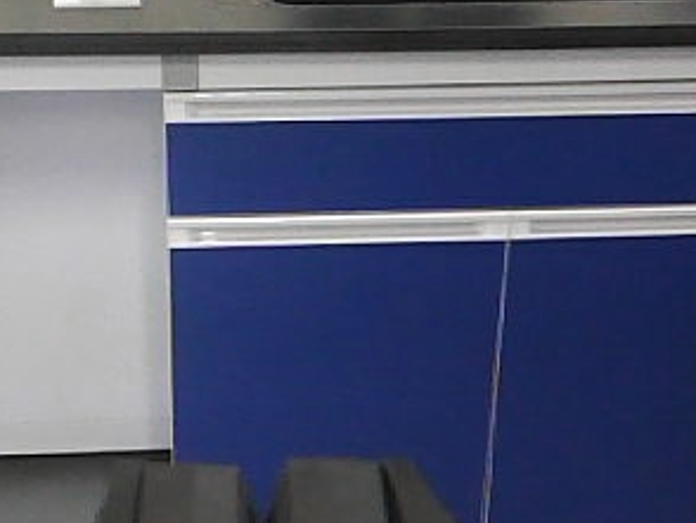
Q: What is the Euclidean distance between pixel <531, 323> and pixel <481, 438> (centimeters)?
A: around 16 cm
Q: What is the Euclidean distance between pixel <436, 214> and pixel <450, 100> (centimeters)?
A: around 13 cm
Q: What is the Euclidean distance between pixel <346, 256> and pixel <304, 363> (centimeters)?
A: around 14 cm
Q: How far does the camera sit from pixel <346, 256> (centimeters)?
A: around 134 cm
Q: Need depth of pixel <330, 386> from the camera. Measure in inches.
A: around 55 in
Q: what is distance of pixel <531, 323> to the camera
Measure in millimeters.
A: around 1405 mm
